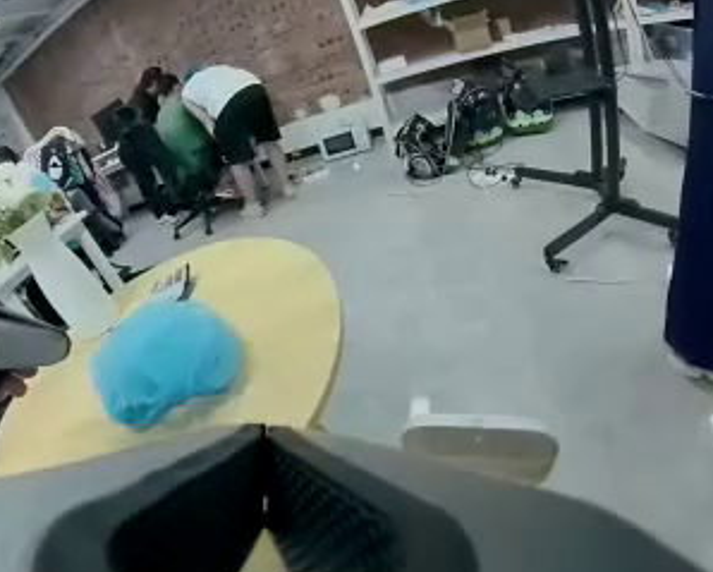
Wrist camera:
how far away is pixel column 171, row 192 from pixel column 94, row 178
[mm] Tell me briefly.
Pixel column 94, row 178 and pixel column 171, row 192 are 641mm apart.
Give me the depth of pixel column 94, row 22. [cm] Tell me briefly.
Pixel column 94, row 22 sits 259.6cm from the camera.
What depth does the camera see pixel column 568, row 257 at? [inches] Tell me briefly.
The range from the camera to pixel column 568, row 257 is 55.4in.
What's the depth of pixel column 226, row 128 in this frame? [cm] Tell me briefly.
The camera is separated from pixel column 226, row 128 by 206.4cm.
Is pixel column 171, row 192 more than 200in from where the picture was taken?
no
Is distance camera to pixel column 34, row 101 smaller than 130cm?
no
